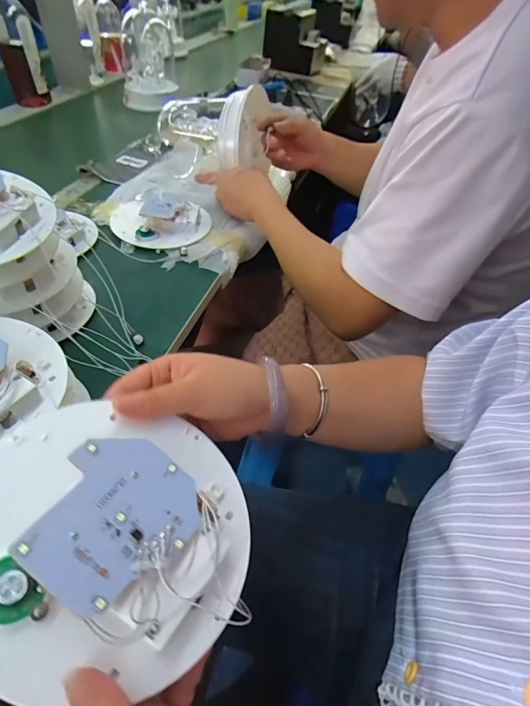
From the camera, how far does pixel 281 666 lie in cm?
33.7

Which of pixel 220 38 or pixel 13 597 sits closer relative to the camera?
pixel 13 597

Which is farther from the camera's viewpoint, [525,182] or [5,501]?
[525,182]

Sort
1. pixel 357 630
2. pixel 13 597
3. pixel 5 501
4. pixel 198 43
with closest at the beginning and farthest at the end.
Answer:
pixel 13 597, pixel 5 501, pixel 357 630, pixel 198 43

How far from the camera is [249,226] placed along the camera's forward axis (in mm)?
605

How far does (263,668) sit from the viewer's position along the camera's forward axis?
33.3 centimetres

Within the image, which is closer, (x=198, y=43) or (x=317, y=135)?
(x=317, y=135)

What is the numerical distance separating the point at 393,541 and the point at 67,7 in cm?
126.9

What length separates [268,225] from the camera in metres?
0.514

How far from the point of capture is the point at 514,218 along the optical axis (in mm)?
377

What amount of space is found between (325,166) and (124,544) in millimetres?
645

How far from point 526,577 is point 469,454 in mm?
66

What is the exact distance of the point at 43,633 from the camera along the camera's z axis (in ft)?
0.510

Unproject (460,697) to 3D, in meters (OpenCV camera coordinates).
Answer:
(0.090, 0.160, 0.169)

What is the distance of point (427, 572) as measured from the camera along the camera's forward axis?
218 mm

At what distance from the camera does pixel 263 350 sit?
66.4cm

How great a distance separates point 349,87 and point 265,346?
968mm

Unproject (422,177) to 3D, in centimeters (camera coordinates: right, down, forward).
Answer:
(14.3, -15.8, 37.2)

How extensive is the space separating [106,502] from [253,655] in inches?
10.58

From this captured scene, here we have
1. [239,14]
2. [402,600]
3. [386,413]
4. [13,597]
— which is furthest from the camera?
[239,14]

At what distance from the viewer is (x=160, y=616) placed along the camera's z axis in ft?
0.541

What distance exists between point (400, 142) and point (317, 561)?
1.369ft

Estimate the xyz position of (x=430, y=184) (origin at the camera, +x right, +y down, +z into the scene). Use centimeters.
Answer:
(15.0, -15.1, 36.9)
